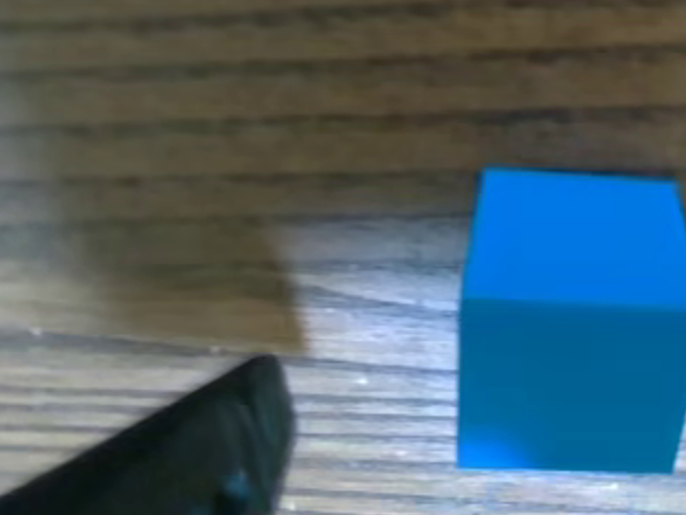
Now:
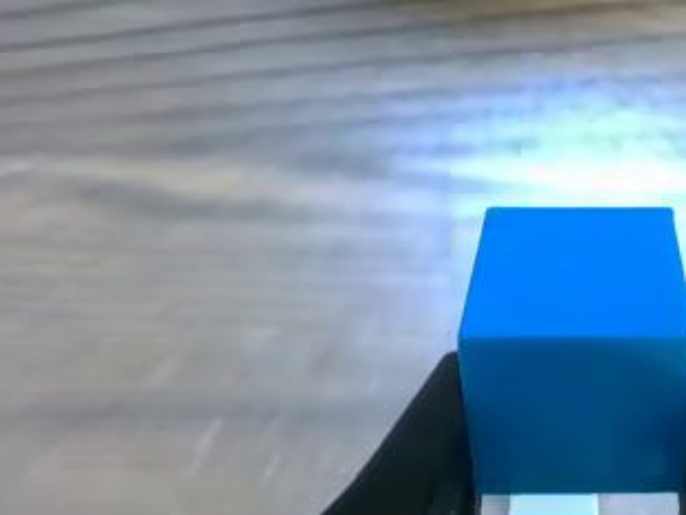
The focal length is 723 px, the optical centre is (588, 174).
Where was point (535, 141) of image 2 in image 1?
hidden
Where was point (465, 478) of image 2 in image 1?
on the gripper
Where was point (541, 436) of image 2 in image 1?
on the gripper
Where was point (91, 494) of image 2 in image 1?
out of view
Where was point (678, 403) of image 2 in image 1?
on the gripper
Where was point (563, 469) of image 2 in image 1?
on the gripper
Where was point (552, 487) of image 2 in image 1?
on the gripper
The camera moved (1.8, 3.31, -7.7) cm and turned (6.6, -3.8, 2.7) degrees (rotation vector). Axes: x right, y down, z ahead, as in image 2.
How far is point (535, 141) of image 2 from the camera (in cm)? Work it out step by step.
In image 1: hidden, so can't triangulate
Estimated depth ≈ 18.2 cm
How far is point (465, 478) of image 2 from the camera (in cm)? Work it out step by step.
In image 1: it moves with the camera, so can't triangulate
Estimated depth ≈ 7.5 cm
